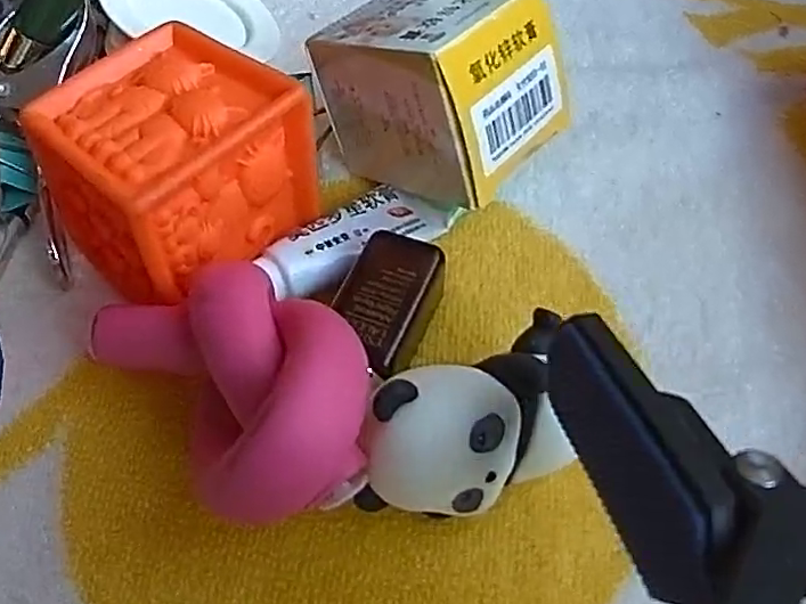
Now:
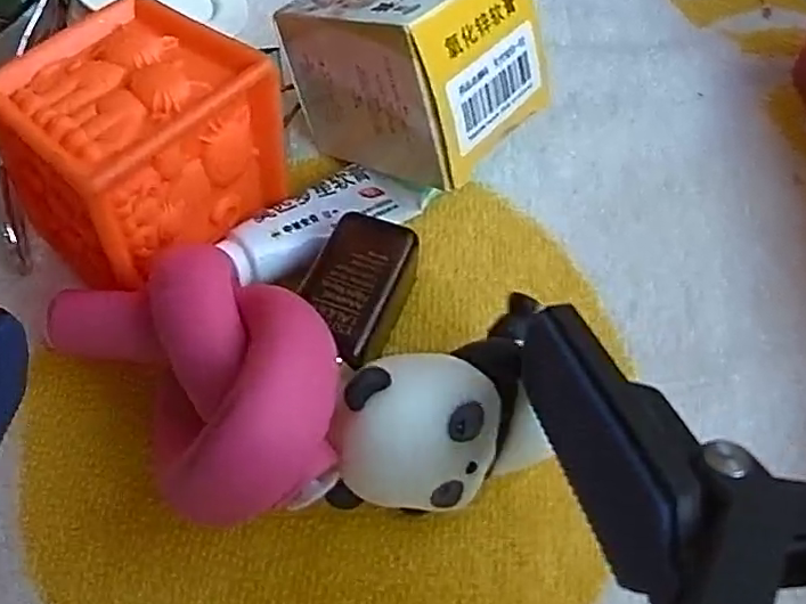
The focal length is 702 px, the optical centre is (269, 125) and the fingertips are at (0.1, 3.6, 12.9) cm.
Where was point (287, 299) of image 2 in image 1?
[321, 312]
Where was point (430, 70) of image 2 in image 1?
[455, 95]
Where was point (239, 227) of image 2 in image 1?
[275, 245]
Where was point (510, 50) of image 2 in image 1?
[532, 74]
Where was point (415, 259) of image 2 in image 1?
[442, 275]
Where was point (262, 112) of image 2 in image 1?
[296, 136]
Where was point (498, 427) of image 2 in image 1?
[519, 438]
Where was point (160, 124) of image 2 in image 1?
[199, 148]
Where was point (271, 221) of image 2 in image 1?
[305, 239]
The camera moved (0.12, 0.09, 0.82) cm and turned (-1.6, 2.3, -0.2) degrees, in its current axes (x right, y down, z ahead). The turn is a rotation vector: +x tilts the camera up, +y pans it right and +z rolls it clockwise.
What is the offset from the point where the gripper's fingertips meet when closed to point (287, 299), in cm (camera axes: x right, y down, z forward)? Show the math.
Match in image 1: (321, 312)
Lens distortion: small
Corrected for the turn = (321, 312) rotated by (1.6, -2.3, 0.2) degrees = (292, 291)
Parallax in y = 291 − 299 = -8 px, too small to triangulate
Depth by eye ≈ 12.2 cm
Right of the camera = (x − centre x) × depth / focal length = (287 − 269) × 12.2 / 702 = 0.3 cm
Down from the camera = (y − centre y) × depth / focal length = (299 − 125) × 12.2 / 702 = 3.0 cm
Offset = (right, down, depth) − fingertips = (0.3, 3.0, 12.2) − (0.1, 3.6, 12.9) = (0.2, -0.6, -0.7) cm
Between the fingers? yes
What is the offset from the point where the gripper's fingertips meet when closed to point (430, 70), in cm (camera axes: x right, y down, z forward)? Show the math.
Match in image 1: (455, 95)
Lens distortion: small
Corrected for the turn = (455, 95) rotated by (1.6, -2.3, 0.2) degrees = (426, 76)
Parallax in y = 76 − 70 = 6 px, too small to triangulate
Depth by eye ≈ 15.0 cm
Right of the camera = (x − centre x) × depth / focal length = (430 − 269) × 15.0 / 702 = 3.4 cm
Down from the camera = (y − centre y) × depth / focal length = (70 − 125) × 15.0 / 702 = -1.2 cm
Offset = (right, down, depth) − fingertips = (3.4, -1.2, 15.0) − (0.1, 3.6, 12.9) = (3.3, -4.8, 2.1) cm
Between the fingers? no
